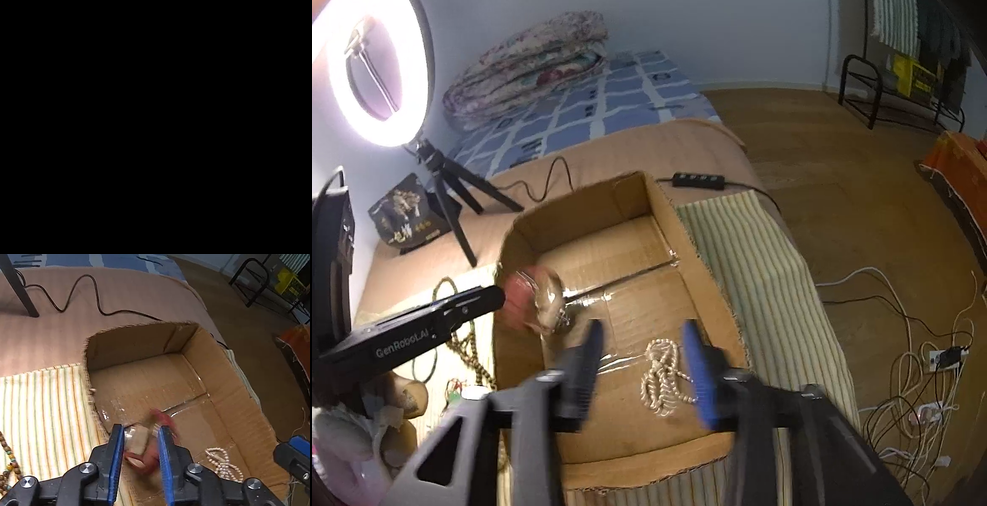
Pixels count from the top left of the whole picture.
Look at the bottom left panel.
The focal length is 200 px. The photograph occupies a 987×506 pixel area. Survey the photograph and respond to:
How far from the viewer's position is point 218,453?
233 millimetres

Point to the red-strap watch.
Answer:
[144, 450]

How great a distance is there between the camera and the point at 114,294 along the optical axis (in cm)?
32.9

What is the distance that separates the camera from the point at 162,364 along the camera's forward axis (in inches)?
10.78

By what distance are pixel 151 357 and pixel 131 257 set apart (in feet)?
1.233

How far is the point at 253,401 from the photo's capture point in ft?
0.737

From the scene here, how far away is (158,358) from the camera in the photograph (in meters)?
0.277

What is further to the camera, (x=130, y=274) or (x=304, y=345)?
(x=304, y=345)

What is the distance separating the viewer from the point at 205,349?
26.5cm

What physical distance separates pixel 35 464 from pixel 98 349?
0.450 ft

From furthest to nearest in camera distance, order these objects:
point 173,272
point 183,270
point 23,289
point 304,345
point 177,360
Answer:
point 183,270 → point 304,345 → point 173,272 → point 177,360 → point 23,289

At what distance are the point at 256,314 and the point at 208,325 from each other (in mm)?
1395

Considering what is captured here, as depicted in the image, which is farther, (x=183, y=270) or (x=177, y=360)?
(x=183, y=270)

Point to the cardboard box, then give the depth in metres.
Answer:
[224, 387], 0.254 metres

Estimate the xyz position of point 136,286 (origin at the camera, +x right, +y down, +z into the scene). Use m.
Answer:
(-0.036, -0.195, 0.372)

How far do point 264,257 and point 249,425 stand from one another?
2.209 metres

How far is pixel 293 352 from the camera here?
1218 millimetres

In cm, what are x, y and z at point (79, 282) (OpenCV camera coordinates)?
(-13.7, -18.3, 31.3)

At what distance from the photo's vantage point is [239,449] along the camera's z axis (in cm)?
24.5
